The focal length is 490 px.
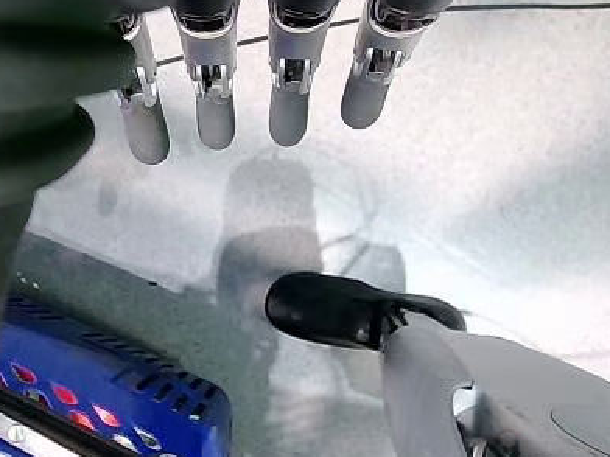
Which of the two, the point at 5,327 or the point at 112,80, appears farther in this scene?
the point at 5,327

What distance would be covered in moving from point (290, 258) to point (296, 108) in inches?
14.80

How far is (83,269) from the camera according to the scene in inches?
20.15

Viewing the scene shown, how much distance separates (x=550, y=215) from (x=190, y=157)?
37.6 cm

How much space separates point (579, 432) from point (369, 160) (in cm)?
41.0

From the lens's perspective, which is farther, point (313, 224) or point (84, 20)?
point (313, 224)

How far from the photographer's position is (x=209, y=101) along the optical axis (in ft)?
0.569

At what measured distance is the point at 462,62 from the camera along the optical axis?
53.9cm

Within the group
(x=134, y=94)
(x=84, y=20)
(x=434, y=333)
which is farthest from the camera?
(x=434, y=333)

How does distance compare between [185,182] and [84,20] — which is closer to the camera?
[84,20]

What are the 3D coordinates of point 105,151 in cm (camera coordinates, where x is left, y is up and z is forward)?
(22.4, 8.7, 52.9)

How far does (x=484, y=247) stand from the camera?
0.531m

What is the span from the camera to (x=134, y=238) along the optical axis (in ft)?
1.697

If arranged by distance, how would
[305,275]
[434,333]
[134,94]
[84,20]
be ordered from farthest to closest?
[305,275], [434,333], [134,94], [84,20]

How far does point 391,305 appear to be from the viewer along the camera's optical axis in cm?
47.6

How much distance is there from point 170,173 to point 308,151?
6.05 inches

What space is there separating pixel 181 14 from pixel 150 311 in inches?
16.90

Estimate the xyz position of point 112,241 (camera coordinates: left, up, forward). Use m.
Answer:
(0.211, -0.014, 0.516)

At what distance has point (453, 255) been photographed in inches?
20.94

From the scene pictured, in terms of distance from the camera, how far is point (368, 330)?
472 mm

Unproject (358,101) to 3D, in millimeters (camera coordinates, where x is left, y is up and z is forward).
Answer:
(-17, 41, 163)

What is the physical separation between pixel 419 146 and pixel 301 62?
41.9cm

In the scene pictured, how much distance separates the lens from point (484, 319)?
0.526m
